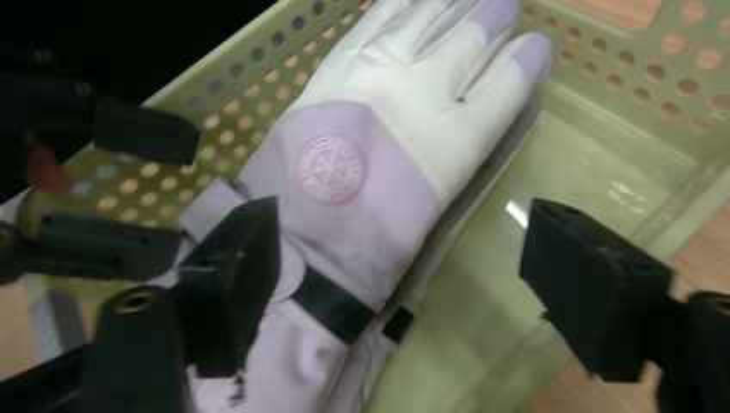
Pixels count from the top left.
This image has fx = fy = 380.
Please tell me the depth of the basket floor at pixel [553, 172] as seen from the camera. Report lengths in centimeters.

Around 20.7 cm

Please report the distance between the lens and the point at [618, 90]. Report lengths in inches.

Around 7.9 in

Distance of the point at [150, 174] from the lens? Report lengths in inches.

Around 8.6 in

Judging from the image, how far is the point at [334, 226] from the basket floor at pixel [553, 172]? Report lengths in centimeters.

Around 13.0 cm

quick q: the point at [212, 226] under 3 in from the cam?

No

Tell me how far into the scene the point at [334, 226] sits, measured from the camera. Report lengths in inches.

Around 6.1 in

